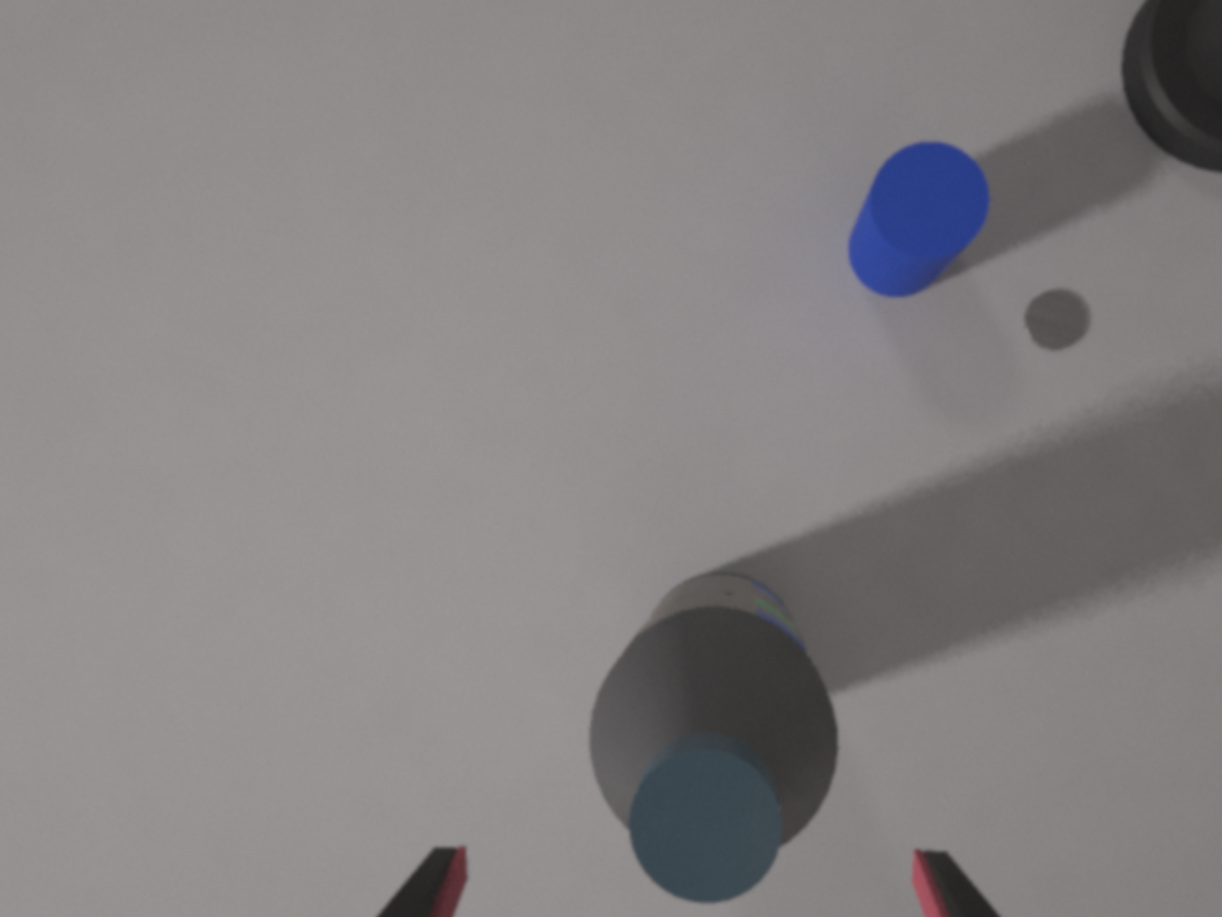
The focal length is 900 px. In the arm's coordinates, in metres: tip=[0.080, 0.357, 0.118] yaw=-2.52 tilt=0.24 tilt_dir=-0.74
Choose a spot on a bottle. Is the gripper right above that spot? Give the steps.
Bottle: at (713, 779)
Going straight down, the gripper lands at: (699, 779)
Offset right in the image ≈ 0.002 m
Offset up in the image ≈ 0.000 m
Image right, in the arm's axes = (cos(yaw), sin(yaw)) = (cos(-2.52), sin(-2.52)) = (-0.813, -0.582)
Image up, in the arm's axes = (-sin(yaw), cos(yaw)) = (0.582, -0.813)
Move = offset right × image right + offset up × image up = 0.002 × (-0.813, -0.582) + 0.000 × (0.582, -0.813) = (-0.002, -0.001) m
New position = tip + move = (0.080, 0.357) + (-0.002, -0.001) = (0.078, 0.356) m
Distance to move = √((-0.002)² + (-0.001)²) = 0.002 m
Lined up (within 0.02 m)? 0.002 < 0.02, so yes
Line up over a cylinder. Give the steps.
Cylinder: at (917, 217)
Going straight down, the gripper lands at: (699, 779)
Offset right in the image ≈ 0.071 m
Offset up in the image ≈ 0.154 m
Image right, in the arm's axes = (cos(yaw), sin(yaw)) = (cos(-2.52), sin(-2.52)) = (-0.813, -0.582)
Image up, in the arm's axes = (-sin(yaw), cos(yaw)) = (0.582, -0.813)
Move = offset right × image right + offset up × image up = 0.071 × (-0.813, -0.582) + 0.154 × (0.582, -0.813) = (0.032, -0.167) m
New position = tip + move = (0.080, 0.357) + (0.032, -0.167) = (0.112, 0.190) m
Distance to move = √(0.032² + (-0.167)²) = 0.170 m
Already lined up (within 0.02 m)? 0.170 ≥ 0.02, so no
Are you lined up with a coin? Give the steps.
Coin: at (1055, 321)
Going straight down, the gripper lands at: (699, 779)
Offset right in the image ≈ 0.139 m
Offset up in the image ≈ 0.129 m
Image right, in the arm's axes = (cos(yaw), sin(yaw)) = (cos(-2.52), sin(-2.52)) = (-0.813, -0.582)
Image up, in the arm's axes = (-sin(yaw), cos(yaw)) = (0.582, -0.813)
Move = offset right × image right + offset up × image up = 0.139 × (-0.813, -0.582) + 0.129 × (0.582, -0.813) = (-0.038, -0.186) m
New position = tip + move = (0.080, 0.357) + (-0.038, -0.186) = (0.042, 0.171) m
Distance to move = √((-0.038)² + (-0.186)²) = 0.190 m
Lined up (within 0.02 m)? 0.190 ≥ 0.02, so no
